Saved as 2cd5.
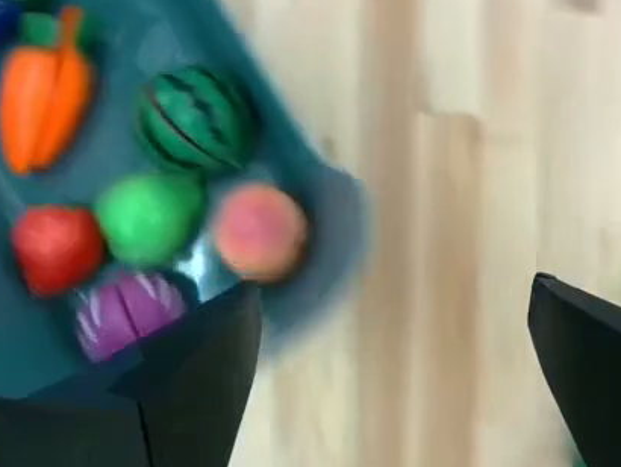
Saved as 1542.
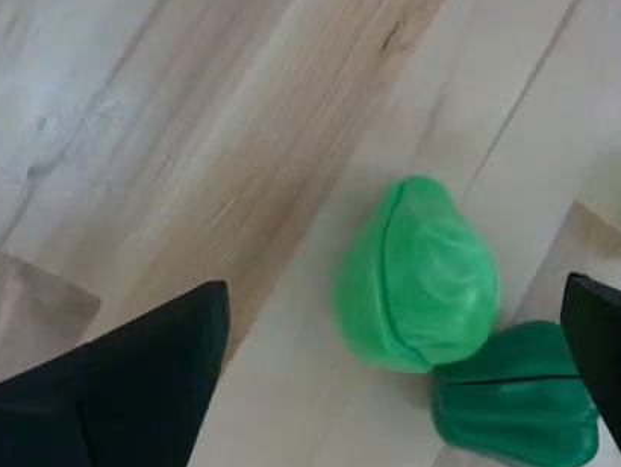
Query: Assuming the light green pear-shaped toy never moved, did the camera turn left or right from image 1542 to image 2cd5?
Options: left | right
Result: right
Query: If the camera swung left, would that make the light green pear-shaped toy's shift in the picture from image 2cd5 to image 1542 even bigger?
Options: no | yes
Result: yes
